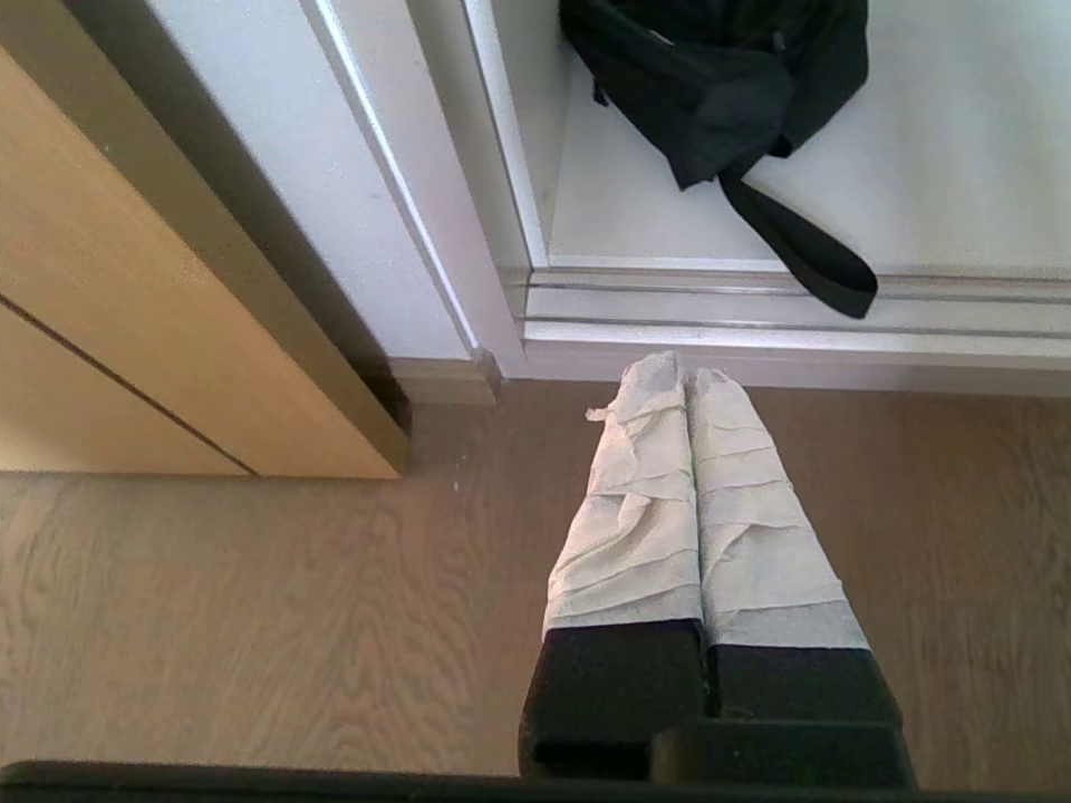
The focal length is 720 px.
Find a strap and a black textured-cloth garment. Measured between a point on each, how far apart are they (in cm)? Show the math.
Strap: at (828, 269), depth ~ 73.0 cm
Black textured-cloth garment: at (729, 74), depth ~ 71.5 cm
Difference in the image plane ~ 21.7 cm
Depth difference = 73.0 - 71.5 = 1.5 cm
Total distance = sqrt(difference in the image plane**2 + depth difference**2) = sqrt(21.7**2 + 1.5**2) = 21.8 cm
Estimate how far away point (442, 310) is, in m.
0.668
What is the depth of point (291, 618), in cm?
69.5
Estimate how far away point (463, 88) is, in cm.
52.0
